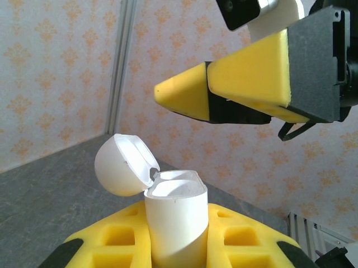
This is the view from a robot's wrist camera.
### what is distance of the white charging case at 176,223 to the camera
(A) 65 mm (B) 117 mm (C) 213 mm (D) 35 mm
A

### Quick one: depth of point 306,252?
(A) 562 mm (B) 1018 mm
A

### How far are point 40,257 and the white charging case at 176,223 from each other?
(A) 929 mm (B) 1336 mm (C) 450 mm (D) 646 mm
C

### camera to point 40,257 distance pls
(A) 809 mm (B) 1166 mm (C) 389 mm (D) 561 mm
C

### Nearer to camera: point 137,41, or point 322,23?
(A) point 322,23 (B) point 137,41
A

